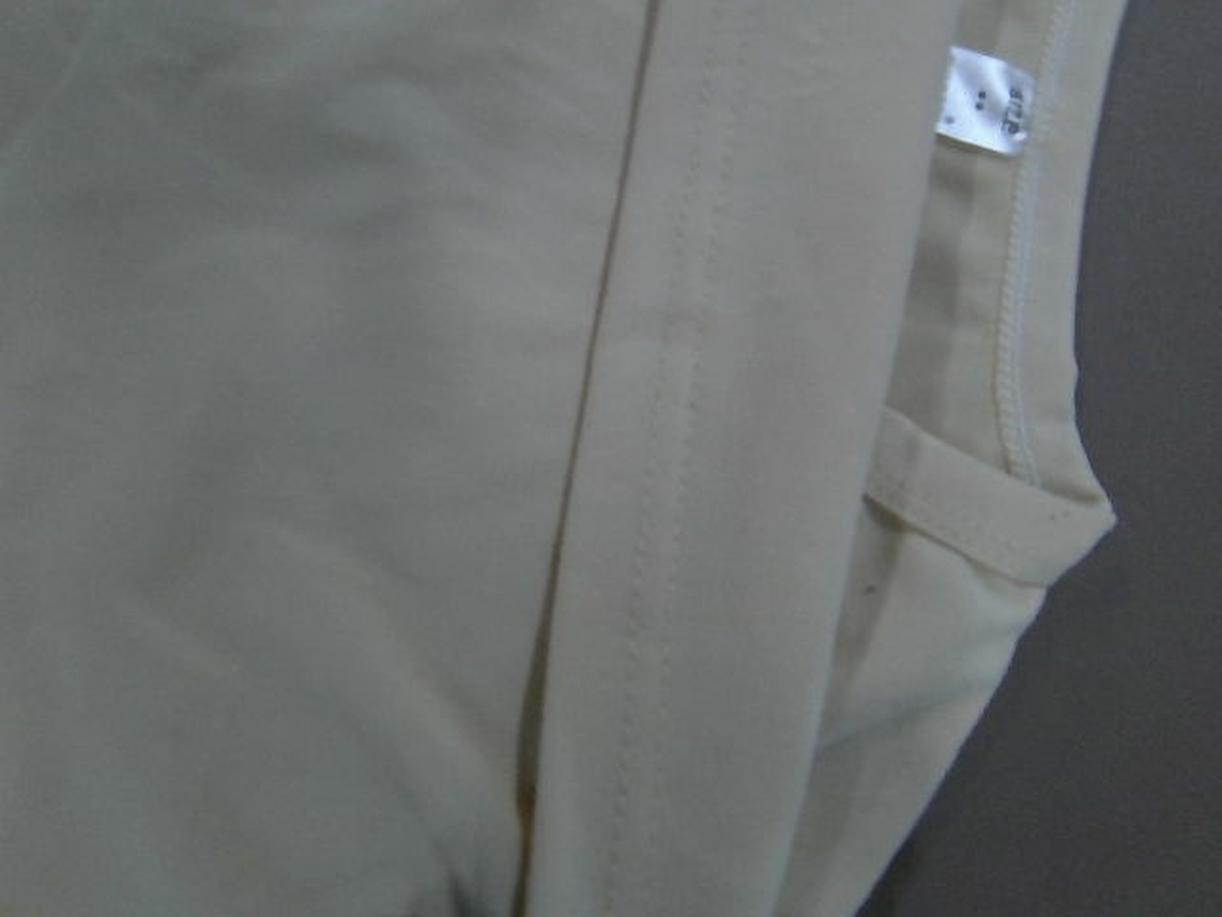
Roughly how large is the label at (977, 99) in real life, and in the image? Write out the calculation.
Physical size ≈ 2.0 cm
Endpoints: (945, 94), (1031, 110)
Size in the image = √((1031 - 945)² + (110 - 94)²) = 87 px
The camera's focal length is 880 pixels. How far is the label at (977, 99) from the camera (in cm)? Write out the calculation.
Depth = focal length × physical size / size in the image = 880 × 2.0 / 87 = 20.2 cm
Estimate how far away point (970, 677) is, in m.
0.168
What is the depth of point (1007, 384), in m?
0.179
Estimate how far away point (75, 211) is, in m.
0.163
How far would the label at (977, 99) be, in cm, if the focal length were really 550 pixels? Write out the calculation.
Depth = focal length × physical size / size in the image = 550 × 2.0 / 87 = 12.6 cm
